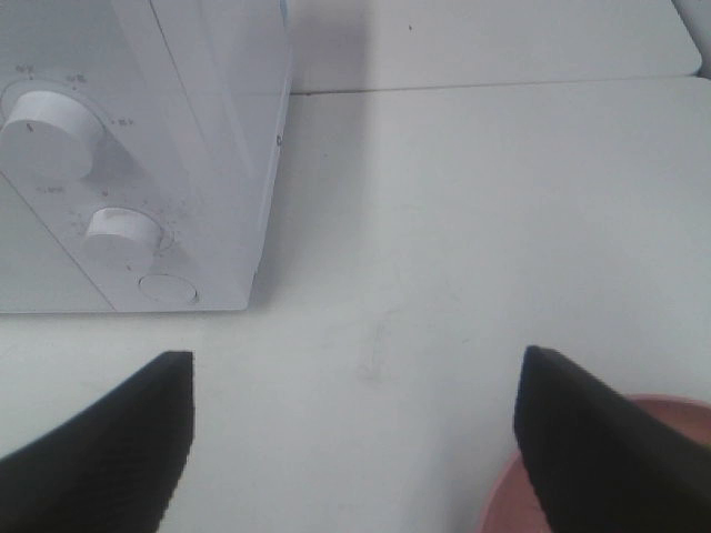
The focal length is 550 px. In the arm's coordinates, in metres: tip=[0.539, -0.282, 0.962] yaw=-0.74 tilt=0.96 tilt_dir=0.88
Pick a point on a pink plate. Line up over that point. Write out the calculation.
Pink plate: at (512, 511)
Where the gripper would land: (378, 532)
Offset right in the image ≈ 0.071 m
Offset up in the image ≈ 0.007 m
Image right, in the arm's axes = (cos(yaw), sin(yaw)) = (cos(-0.74), sin(-0.74)) = (0.738, -0.674)
Image up, in the arm's axes = (-sin(yaw), cos(yaw)) = (0.674, 0.738)
Move = offset right × image right + offset up × image up = 0.071 × (0.738, -0.674) + 0.007 × (0.674, 0.738) = (0.057, -0.043) m
Goal = tip + move = (0.539, -0.282) + (0.057, -0.043) = (0.596, -0.325) m
Length of the move = √(0.057² + (-0.043)²) = 0.071 m
Lined up before the move (within 0.02 m)? 0.071 ≥ 0.02, so no
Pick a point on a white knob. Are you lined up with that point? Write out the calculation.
White knob: at (50, 136)
Where the gripper would land: (378, 532)
Offset right in the image ≈ -0.127 m
Offset up in the image ≈ 0.128 m
Image right, in the arm's axes = (cos(yaw), sin(yaw)) = (cos(-0.74), sin(-0.74)) = (0.738, -0.674)
Image up, in the arm's axes = (-sin(yaw), cos(yaw)) = (0.674, 0.738)
Move = offset right × image right + offset up × image up = -0.127 × (0.738, -0.674) + 0.128 × (0.674, 0.738) = (-0.007, 0.180) m
Goal = tip + move = (0.539, -0.282) + (-0.007, 0.180) = (0.532, -0.102) m
Length of the move = √((-0.007)² + 0.180²) = 0.180 m
Lined up (within 0.02 m)? 0.180 ≥ 0.02, so no
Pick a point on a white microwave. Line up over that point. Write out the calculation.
White microwave: at (144, 108)
Where the gripper would land: (378, 532)
Offset right in the image ≈ -0.092 m
Offset up in the image ≈ 0.144 m
Image right, in the arm's axes = (cos(yaw), sin(yaw)) = (cos(-0.74), sin(-0.74)) = (0.738, -0.674)
Image up, in the arm's axes = (-sin(yaw), cos(yaw)) = (0.674, 0.738)
Move = offset right × image right + offset up × image up = -0.092 × (0.738, -0.674) + 0.144 × (0.674, 0.738) = (0.029, 0.168) m
Goal = tip + move = (0.539, -0.282) + (0.029, 0.168) = (0.568, -0.114) m
Length of the move = √(0.029² + 0.168²) = 0.170 m
Lined up before the move (within 0.02 m)? 0.170 ≥ 0.02, so no
